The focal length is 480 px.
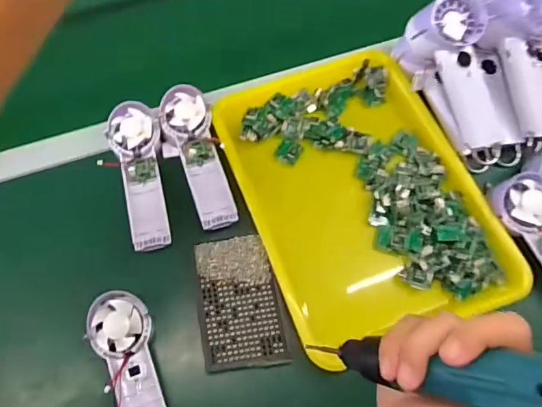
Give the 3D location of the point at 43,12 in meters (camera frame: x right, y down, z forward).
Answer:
(-0.091, -0.077, 0.174)

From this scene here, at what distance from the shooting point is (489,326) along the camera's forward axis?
11.94 inches

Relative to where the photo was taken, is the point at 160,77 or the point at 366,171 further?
the point at 160,77

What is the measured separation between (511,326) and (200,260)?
1.025ft

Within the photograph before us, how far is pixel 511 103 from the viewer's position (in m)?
0.602

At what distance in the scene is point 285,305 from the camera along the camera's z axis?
0.525 m

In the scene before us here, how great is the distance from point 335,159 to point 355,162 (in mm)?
24

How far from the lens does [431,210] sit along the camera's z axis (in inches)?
22.30

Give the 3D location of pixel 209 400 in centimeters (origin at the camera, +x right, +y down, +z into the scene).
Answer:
(-7.2, 21.4, 55.6)

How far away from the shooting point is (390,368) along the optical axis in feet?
1.074

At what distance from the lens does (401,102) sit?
62.0cm

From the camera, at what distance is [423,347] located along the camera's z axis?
316 millimetres

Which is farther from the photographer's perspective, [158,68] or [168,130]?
[158,68]

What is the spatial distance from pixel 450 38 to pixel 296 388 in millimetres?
421

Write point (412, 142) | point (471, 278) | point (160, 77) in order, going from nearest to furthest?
1. point (471, 278)
2. point (412, 142)
3. point (160, 77)

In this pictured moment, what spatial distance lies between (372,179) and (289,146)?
104mm

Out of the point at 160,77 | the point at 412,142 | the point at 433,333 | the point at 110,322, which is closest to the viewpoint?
the point at 433,333

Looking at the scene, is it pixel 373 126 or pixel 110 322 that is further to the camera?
pixel 373 126

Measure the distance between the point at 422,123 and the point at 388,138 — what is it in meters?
0.042

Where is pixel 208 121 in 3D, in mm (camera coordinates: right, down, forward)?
(-79, -103, 582)

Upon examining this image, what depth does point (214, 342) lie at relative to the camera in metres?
0.511

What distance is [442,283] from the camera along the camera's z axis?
55.9 cm

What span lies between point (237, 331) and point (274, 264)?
7.9 centimetres
